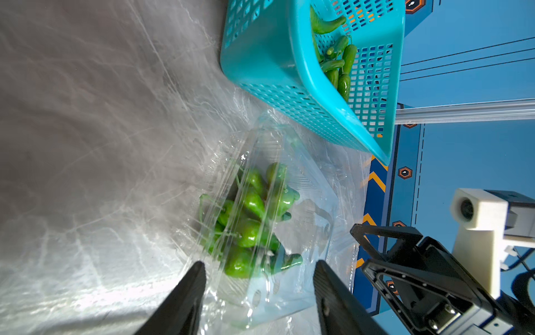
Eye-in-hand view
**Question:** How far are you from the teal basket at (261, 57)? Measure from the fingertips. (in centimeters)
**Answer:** 11.6

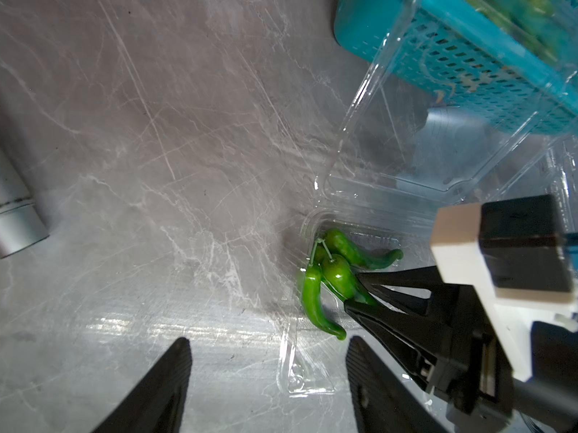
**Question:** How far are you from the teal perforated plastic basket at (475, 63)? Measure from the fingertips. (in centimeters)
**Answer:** 23.6

